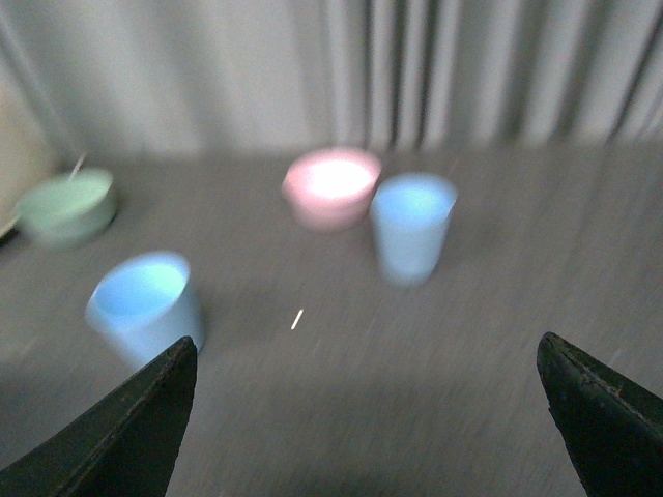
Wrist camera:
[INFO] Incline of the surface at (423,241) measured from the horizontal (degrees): 80°
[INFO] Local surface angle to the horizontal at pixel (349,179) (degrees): 59°
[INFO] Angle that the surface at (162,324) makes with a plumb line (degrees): 8°
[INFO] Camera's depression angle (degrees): 37°
